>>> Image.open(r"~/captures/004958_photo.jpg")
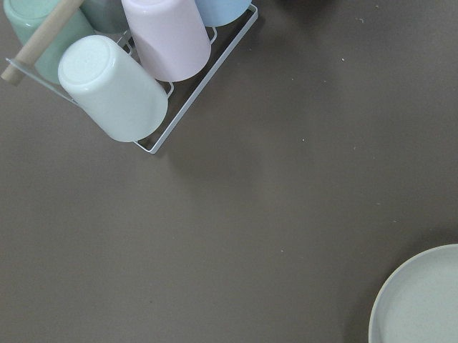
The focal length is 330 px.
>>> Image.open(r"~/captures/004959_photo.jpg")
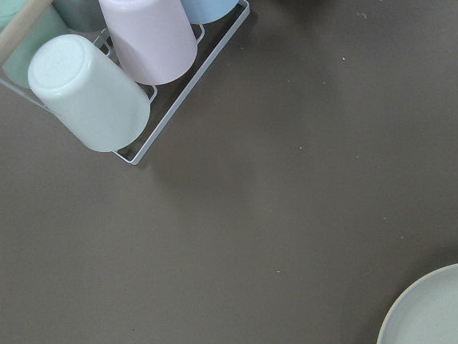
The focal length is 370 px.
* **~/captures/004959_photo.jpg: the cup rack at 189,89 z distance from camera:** 42.4 centimeters
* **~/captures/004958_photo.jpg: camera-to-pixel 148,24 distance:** 28.2 centimeters
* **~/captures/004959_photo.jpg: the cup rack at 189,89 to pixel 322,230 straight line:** 21.3 centimeters
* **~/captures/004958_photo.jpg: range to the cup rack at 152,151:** 41.0 centimeters
